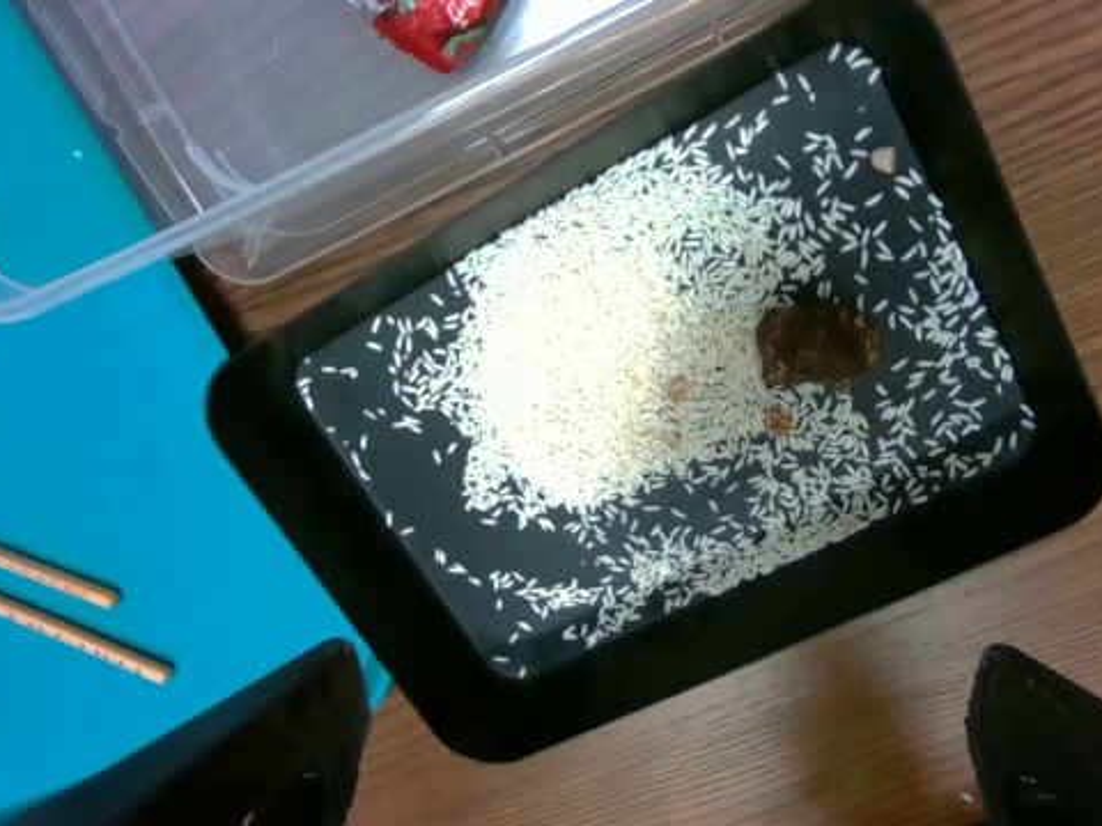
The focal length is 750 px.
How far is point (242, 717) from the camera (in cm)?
7.1
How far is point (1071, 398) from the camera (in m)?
0.250
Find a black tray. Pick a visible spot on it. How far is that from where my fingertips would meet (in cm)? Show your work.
Where the fingertips would meet: pixel (662, 683), depth ≈ 9.5 cm
Black tray: pixel (499, 714), depth ≈ 31.7 cm
Ahead = object depth - fingertip depth = 31.7 - 9.5 = 22.2 cm
Right of the fingertips ≈ -7.0 cm
Down from the fingertips ≈ 9.6 cm
Distance = sqrt(ahead^2 + right^2 + down^2) = sqrt(22.2^2 + (-7.0)^2 + 9.6^2) = 25.2 cm
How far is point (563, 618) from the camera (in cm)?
31.9
